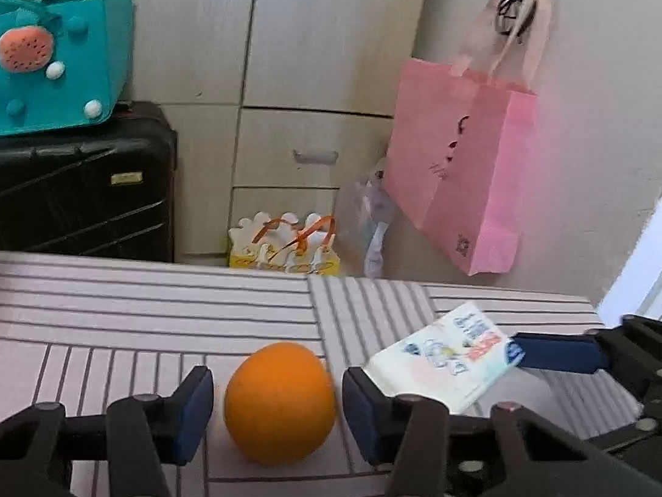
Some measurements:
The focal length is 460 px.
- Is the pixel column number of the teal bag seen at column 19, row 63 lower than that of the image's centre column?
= yes
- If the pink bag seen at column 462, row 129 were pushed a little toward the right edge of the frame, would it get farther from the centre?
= yes
